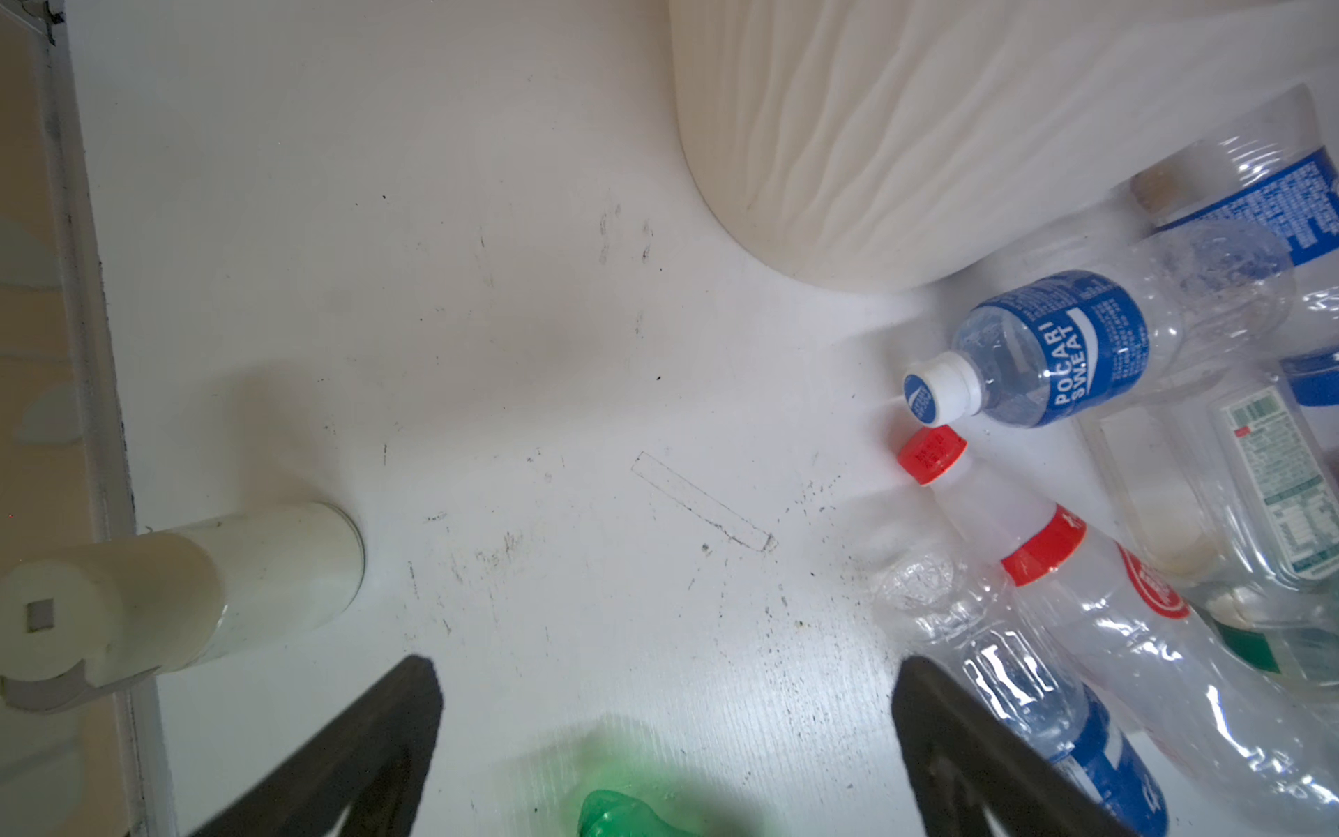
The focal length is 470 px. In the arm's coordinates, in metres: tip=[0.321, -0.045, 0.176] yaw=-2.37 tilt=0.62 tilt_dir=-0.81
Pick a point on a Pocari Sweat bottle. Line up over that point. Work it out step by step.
Pocari Sweat bottle: at (946, 614)
Going straight down, the gripper lands at: (665, 564)
Offset right in the image ≈ 0.120 m
Offset up in the image ≈ -0.014 m
Image right, in the arm's axes = (cos(yaw), sin(yaw)) = (cos(-2.37), sin(-2.37)) = (-0.717, -0.697)
Image up, in the arm's axes = (-sin(yaw), cos(yaw)) = (0.697, -0.717)
Move = offset right × image right + offset up × image up = 0.120 × (-0.717, -0.697) + (-0.014) × (0.697, -0.717) = (-0.096, -0.074) m
Target = tip + move = (0.321, -0.045) + (-0.096, -0.074) = (0.225, -0.119) m
Length of the move = √((-0.096)² + (-0.074)²) = 0.121 m
Lined up already (within 0.02 m)? 0.121 ≥ 0.02, so no
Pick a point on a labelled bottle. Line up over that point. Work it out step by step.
Labelled bottle: at (1057, 344)
Going straight down, the gripper lands at: (665, 564)
Offset right in the image ≈ 0.168 m
Offset up in the image ≈ 0.094 m
Image right, in the arm's axes = (cos(yaw), sin(yaw)) = (cos(-2.37), sin(-2.37)) = (-0.717, -0.697)
Image up, in the arm's axes = (-sin(yaw), cos(yaw)) = (0.697, -0.717)
Move = offset right × image right + offset up × image up = 0.168 × (-0.717, -0.697) + 0.094 × (0.697, -0.717) = (-0.055, -0.184) m
Target = tip + move = (0.321, -0.045) + (-0.055, -0.184) = (0.266, -0.229) m
Length of the move = √((-0.055)² + (-0.184)²) = 0.192 m
Lined up already (within 0.02 m)? 0.192 ≥ 0.02, so no
